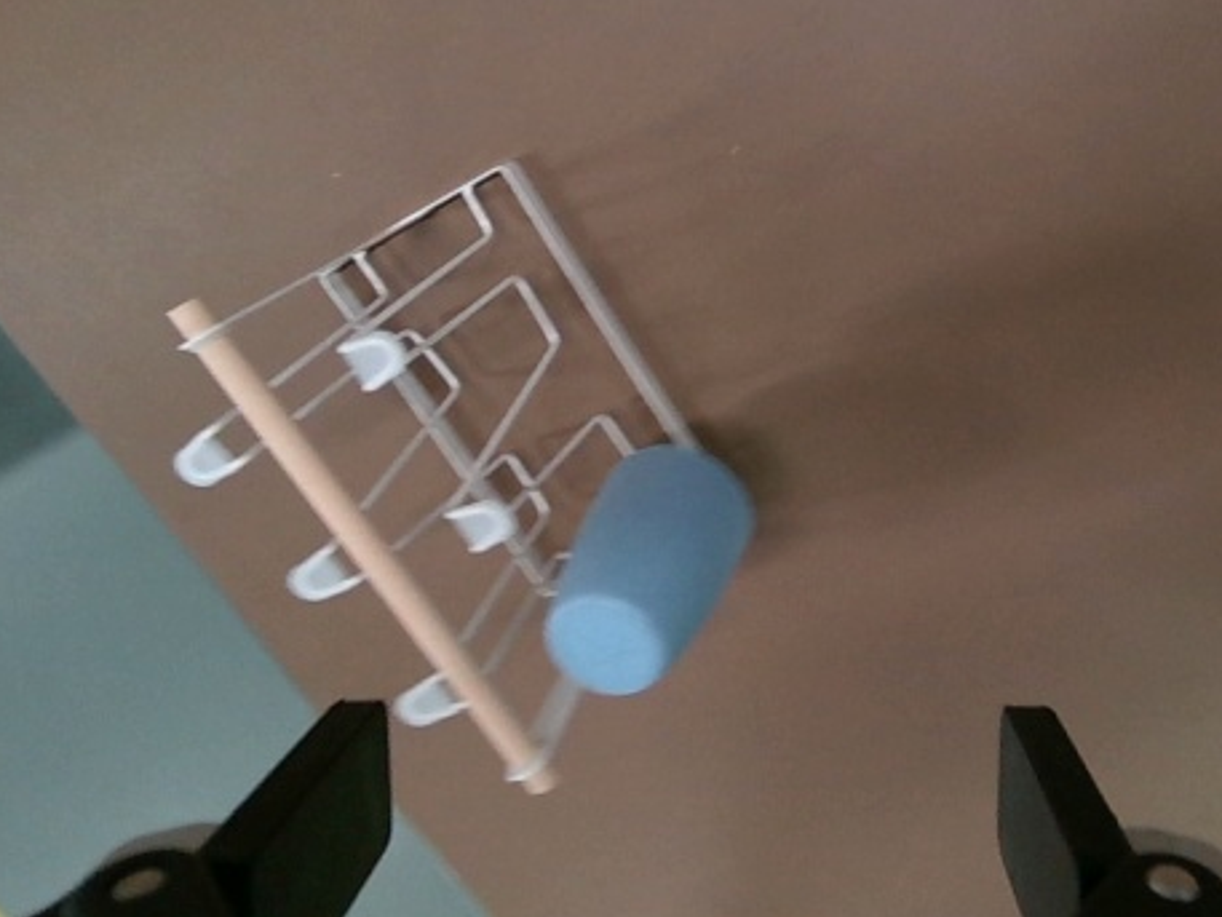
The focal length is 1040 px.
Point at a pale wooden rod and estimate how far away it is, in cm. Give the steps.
Position in the image: (359, 536)
Opposite edges: (180, 302), (546, 793)
Apparent span = sqrt((546 - 180)**2 + (793 - 302)**2) = 612 px
Physical span ~ 25.4 cm
Distance = focal length * physical span / apparent span = 1040 * 25.4 / 612 = 43.2 cm
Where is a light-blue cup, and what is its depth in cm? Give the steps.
Position in the image: (651, 570)
Opposite edges: (577, 532), (712, 610)
Apparent span = sqrt((712 - 577)**2 + (610 - 532)**2) = 156 px
Physical span ~ 7.1 cm
Distance = focal length * physical span / apparent span = 1040 * 7.1 / 156 = 47.3 cm
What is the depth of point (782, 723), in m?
0.638
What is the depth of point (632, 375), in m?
0.555
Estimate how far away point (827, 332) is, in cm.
52.9
